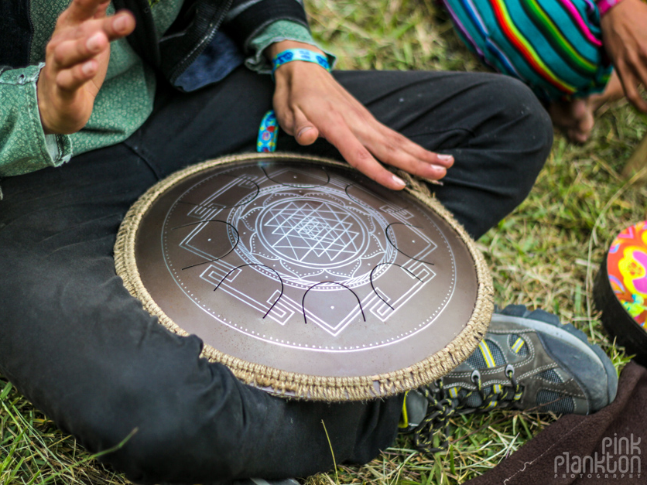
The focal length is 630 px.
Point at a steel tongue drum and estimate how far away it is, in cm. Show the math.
Position in the image: (307, 274)
Edges: (121, 231), (490, 318)
Apparent size = sqrt((490 - 121)**2 + (318 - 231)**2) = 379 px
True size ~ 31.3 cm
Depth = focal length * true size / apparent size = 630 * 31.3 / 379 = 52.0 cm
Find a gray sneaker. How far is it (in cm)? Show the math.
Position in the image: (516, 374)
Edges: (403, 408), (603, 351)
Apparent size = sqrt((603 - 403)**2 + (408 - 351)**2) = 208 px
True size ~ 20.6 cm
Depth = focal length * true size / apparent size = 630 * 20.6 / 208 = 62.4 cm
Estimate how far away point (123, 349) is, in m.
0.468
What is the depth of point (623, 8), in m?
0.812
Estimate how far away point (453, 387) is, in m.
0.602
